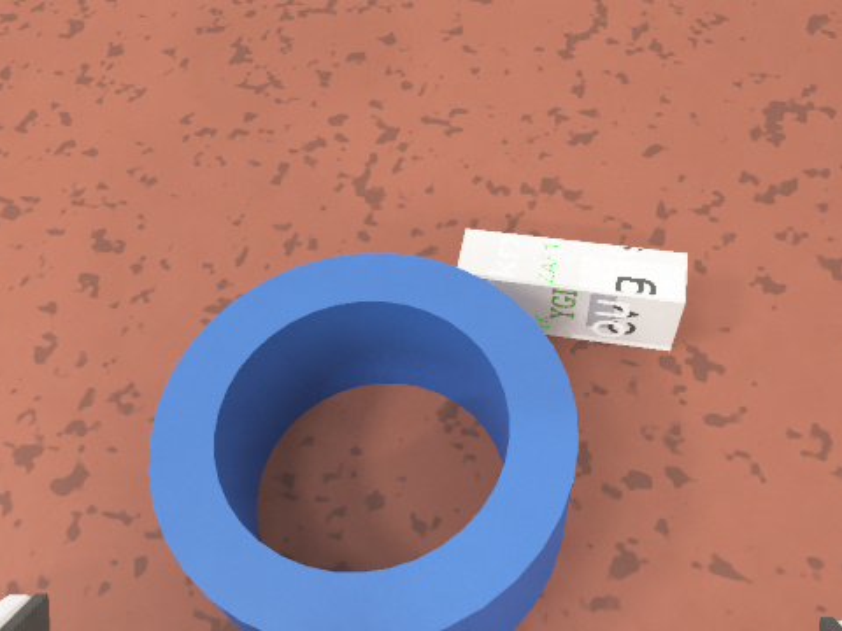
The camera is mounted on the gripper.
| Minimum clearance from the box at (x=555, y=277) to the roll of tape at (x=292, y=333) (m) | 0.01 |
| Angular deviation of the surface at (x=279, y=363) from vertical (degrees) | 0 |
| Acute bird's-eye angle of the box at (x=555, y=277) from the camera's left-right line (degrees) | 12 |
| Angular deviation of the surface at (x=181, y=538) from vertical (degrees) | 90 |
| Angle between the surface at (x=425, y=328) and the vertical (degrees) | 0 |
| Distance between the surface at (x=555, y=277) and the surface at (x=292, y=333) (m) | 0.08 |
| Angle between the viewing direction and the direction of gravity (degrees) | 33 |
